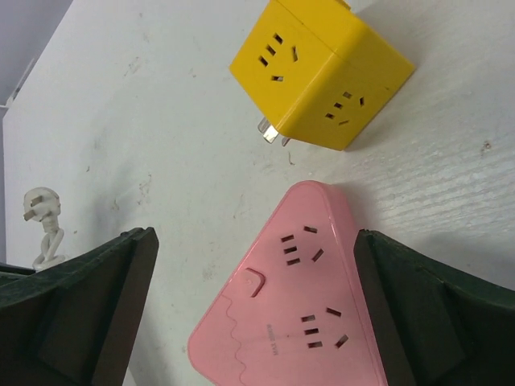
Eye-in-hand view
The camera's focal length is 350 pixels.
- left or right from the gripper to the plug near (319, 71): right
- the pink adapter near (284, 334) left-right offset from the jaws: 1.5 cm right
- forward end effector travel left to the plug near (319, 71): 5.4 cm
